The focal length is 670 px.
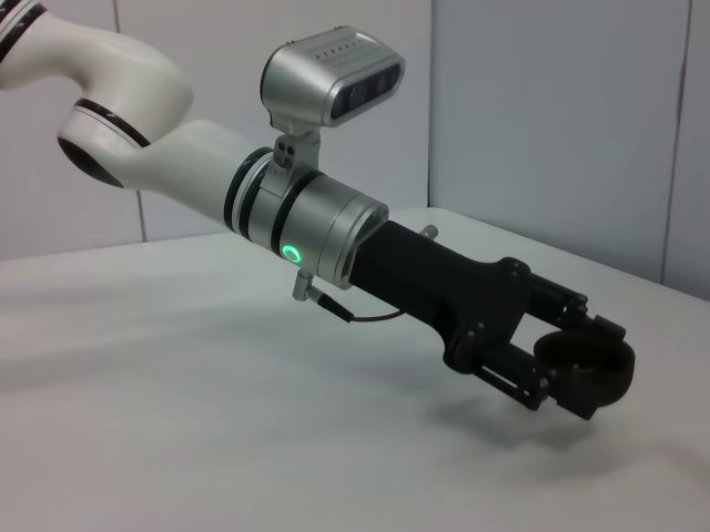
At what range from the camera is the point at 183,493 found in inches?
13.69

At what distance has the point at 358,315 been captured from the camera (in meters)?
0.581

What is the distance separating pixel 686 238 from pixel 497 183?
0.871 feet

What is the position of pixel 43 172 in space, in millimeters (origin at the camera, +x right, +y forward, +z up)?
(-356, 758, 107)

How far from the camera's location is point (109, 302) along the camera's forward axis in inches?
24.63

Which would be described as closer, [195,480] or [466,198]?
[195,480]

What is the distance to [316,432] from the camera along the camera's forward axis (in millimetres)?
400

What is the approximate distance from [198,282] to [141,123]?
0.279 m

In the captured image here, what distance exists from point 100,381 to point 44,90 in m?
0.416

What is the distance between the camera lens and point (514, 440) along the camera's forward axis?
38.9cm

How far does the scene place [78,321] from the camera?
1.895ft

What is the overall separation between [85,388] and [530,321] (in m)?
0.342

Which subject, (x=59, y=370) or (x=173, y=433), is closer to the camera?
(x=173, y=433)

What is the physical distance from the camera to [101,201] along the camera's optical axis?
0.793m

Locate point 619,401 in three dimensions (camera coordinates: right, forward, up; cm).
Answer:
(16.3, 42.9, -8.5)

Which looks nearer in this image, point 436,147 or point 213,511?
point 213,511

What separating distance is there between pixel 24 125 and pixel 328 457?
566 mm

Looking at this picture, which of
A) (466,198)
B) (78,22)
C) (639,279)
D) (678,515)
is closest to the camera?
(678,515)

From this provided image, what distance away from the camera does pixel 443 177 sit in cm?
95.1

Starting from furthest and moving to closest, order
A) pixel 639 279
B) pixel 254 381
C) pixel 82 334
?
pixel 639 279
pixel 82 334
pixel 254 381

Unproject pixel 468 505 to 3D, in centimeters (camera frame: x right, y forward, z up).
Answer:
(5.2, 33.4, -11.8)

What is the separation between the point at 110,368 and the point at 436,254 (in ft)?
0.862

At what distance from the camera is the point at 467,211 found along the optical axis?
36.11 inches
